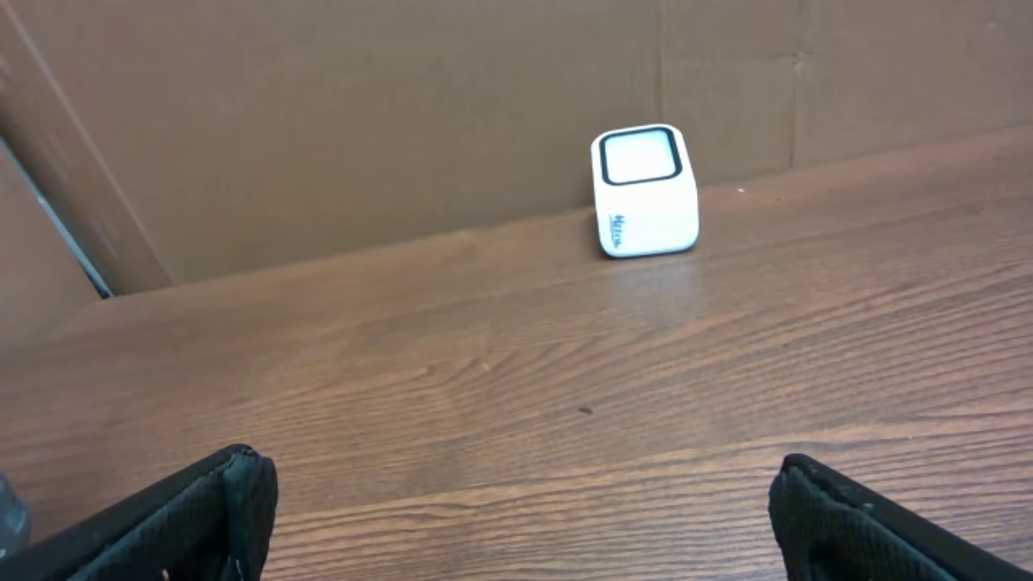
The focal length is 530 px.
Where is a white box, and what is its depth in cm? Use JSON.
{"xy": [646, 192], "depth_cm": 47.1}
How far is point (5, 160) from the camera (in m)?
0.63
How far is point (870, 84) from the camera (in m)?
0.56
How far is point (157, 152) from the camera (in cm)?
62.5
